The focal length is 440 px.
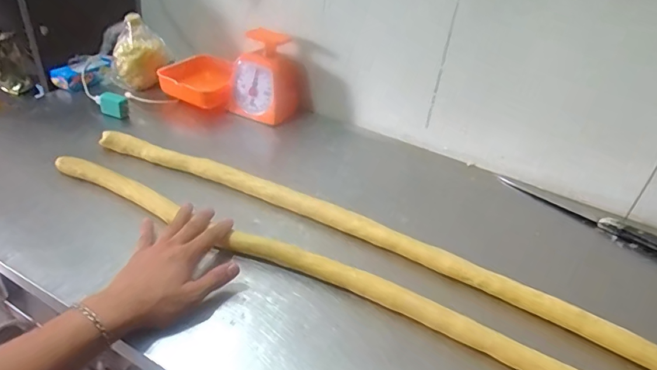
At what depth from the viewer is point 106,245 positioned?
605 mm

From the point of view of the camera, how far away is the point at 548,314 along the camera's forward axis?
55.0 cm

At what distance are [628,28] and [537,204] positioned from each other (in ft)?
0.971

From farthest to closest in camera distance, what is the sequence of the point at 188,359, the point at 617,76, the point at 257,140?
the point at 257,140
the point at 617,76
the point at 188,359

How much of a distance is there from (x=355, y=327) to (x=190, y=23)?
2.818ft

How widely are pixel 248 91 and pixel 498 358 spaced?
64.7 centimetres

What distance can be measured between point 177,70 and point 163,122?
134 mm

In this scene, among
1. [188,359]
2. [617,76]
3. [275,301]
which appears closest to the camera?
[188,359]

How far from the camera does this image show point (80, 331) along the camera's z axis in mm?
426

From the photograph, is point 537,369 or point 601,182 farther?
point 601,182

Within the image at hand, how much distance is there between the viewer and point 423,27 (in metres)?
0.767

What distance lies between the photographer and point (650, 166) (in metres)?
0.691

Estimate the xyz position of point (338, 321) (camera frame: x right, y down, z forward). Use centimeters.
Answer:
(1.2, 16.1, 52.1)

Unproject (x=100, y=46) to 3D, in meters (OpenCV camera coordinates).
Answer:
(-0.497, -0.301, 0.965)

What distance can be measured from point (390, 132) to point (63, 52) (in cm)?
71.1

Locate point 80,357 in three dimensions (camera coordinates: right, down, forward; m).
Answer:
(-0.240, 0.167, 0.427)

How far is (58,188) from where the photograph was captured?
68.0 centimetres

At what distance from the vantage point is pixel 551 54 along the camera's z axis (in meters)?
0.712

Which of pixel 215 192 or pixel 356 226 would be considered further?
pixel 215 192

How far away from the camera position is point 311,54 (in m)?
0.878

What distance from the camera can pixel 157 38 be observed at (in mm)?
912

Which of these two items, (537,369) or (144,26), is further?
(144,26)

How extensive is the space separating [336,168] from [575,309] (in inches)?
16.37
